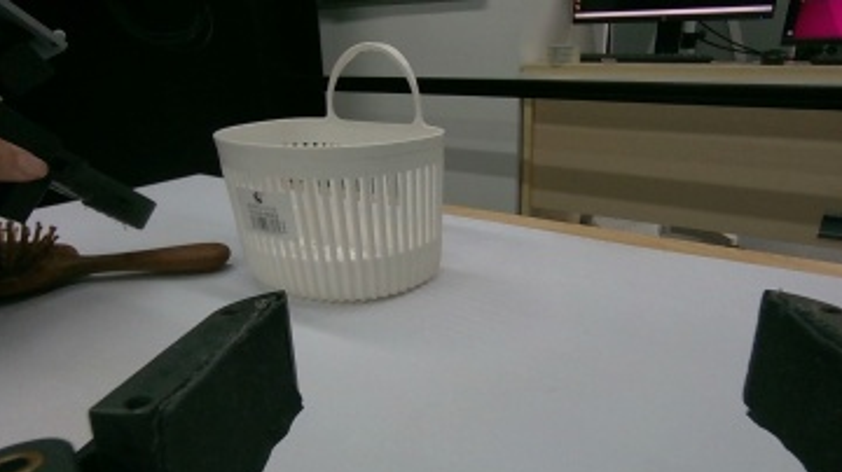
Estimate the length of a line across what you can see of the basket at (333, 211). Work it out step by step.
True size ≈ 13.9 cm
Edges: (232, 205), (444, 152)
Size in the image = √((444 − 232)² + (205 − 152)²) = 219 px
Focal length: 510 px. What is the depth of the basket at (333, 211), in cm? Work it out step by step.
Depth = focal length × true size ÷ size in the image = 510 × 13.9 ÷ 219 = 32.4 cm
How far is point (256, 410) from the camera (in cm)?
8.1
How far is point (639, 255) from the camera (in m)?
0.406
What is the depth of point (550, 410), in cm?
22.9
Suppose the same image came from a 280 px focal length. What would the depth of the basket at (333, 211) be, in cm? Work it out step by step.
Depth = focal length × true size ÷ size in the image = 280 × 13.9 ÷ 219 = 17.8 cm
